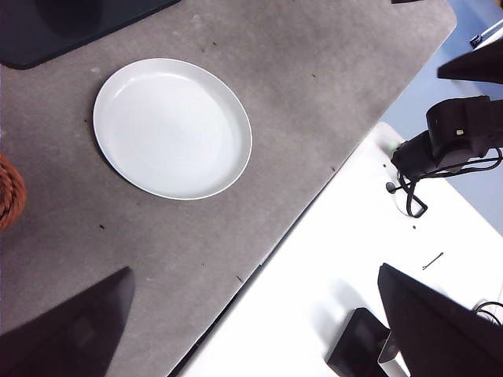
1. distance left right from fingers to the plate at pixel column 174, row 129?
left by 10.3 cm
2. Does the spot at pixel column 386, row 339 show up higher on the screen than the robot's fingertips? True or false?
false
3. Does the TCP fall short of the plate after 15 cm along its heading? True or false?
true
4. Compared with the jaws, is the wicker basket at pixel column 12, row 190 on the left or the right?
left
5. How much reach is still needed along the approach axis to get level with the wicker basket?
16.9 cm
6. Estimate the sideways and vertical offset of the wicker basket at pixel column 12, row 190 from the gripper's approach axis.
left by 20.1 cm; down by 3.3 cm
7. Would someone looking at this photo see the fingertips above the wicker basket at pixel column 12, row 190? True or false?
false
